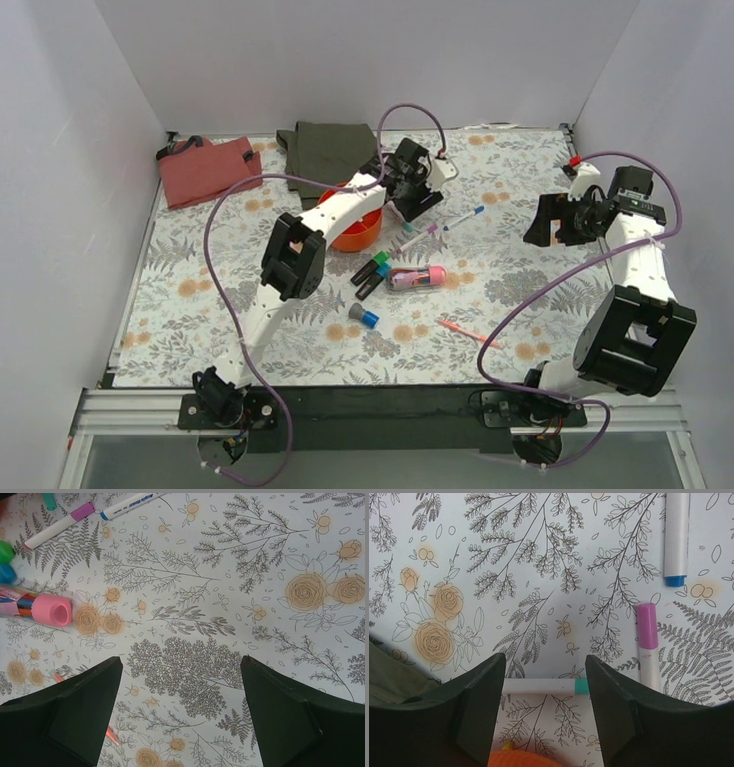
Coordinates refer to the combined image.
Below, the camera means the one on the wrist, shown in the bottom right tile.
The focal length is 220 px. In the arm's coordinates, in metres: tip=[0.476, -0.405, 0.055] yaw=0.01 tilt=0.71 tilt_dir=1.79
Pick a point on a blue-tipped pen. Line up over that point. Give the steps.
Blue-tipped pen: at (676, 538)
Going straight down, the gripper lands at: (551, 648)
Error right in the picture ≈ 0.079 m
Error up in the picture ≈ 0.076 m
Picture right, in the arm's axes = (cos(yaw), sin(yaw)) = (cos(0.01), sin(0.01)) = (1.000, 0.010)
Picture up, in the arm's axes = (-sin(yaw), cos(yaw)) = (-0.010, 1.000)
Move = error right * picture right + error up * picture up = 0.079 * (1.000, 0.010) + 0.076 * (-0.010, 1.000) = (0.078, 0.077) m
Goal = tip + move = (0.476, -0.405) + (0.078, 0.077) = (0.554, -0.328) m
Distance to move = sqrt(0.078^2 + 0.077^2) = 0.110 m
Lined up already (within 0.02 m)? 0.110 >= 0.02, so no
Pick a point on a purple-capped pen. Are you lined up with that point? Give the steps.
Purple-capped pen: at (647, 644)
Going straight down, the gripper lands at: (551, 648)
Error right in the picture ≈ 0.068 m
Error up in the picture ≈ 0.009 m
Picture right, in the arm's axes = (cos(yaw), sin(yaw)) = (cos(0.01), sin(0.01)) = (1.000, 0.010)
Picture up, in the arm's axes = (-sin(yaw), cos(yaw)) = (-0.010, 1.000)
Move = error right * picture right + error up * picture up = 0.068 * (1.000, 0.010) + 0.009 * (-0.010, 1.000) = (0.068, 0.010) m
Goal = tip + move = (0.476, -0.405) + (0.068, 0.010) = (0.544, -0.395) m
Distance to move = sqrt(0.068^2 + 0.010^2) = 0.069 m
Lined up (within 0.02 m)? 0.069 >= 0.02, so no
